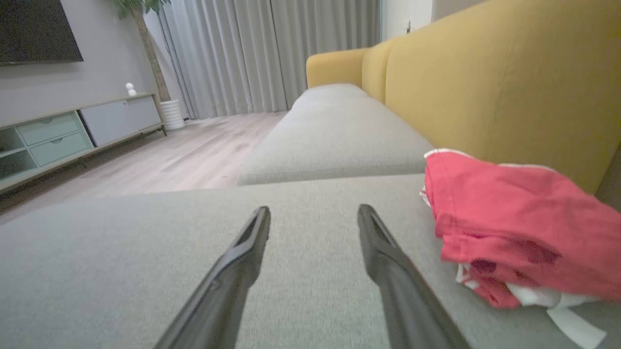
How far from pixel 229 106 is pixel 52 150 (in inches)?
92.90

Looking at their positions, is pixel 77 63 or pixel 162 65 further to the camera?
pixel 162 65

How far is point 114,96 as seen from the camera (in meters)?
2.460

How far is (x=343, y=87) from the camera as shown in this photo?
214.3 centimetres

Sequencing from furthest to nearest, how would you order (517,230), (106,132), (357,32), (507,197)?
1. (357,32)
2. (106,132)
3. (507,197)
4. (517,230)

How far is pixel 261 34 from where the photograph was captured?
3171 mm

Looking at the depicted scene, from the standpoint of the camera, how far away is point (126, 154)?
225.6 cm

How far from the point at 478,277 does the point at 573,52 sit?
499 millimetres

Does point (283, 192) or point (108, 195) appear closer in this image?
point (283, 192)

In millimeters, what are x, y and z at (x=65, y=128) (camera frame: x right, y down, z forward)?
(-1847, -492, 1719)

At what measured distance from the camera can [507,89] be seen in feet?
1.455

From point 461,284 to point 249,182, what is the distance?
0.511m

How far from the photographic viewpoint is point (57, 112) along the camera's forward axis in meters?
1.634

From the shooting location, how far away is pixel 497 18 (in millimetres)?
446

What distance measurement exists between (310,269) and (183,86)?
165.45 inches

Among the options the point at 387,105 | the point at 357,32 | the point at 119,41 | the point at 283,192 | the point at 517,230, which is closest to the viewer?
the point at 517,230

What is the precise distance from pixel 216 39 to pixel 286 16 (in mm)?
1029

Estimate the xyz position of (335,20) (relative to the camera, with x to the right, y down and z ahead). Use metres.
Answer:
(0.309, -2.250, 3.049)

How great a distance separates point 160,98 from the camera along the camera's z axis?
3.006 meters

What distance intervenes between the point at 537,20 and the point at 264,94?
11.525 ft

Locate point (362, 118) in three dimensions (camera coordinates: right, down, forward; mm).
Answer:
(186, -273, 869)

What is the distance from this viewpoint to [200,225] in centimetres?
32.3

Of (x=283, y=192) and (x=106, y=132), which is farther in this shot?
(x=106, y=132)
